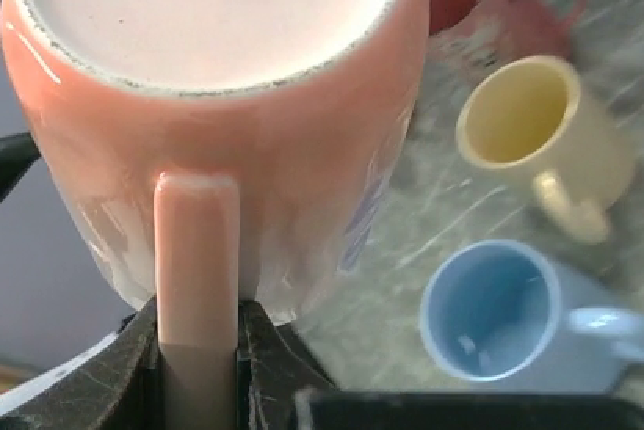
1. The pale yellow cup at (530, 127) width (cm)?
7.1 cm.
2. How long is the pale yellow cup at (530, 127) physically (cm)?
12.1 cm.
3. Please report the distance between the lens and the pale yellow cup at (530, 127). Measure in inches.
17.9 in.
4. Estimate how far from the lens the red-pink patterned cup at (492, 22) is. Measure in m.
0.441 m.
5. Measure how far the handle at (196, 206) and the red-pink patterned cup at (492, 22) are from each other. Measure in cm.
41.4 cm.
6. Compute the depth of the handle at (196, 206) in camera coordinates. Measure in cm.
10.5 cm.
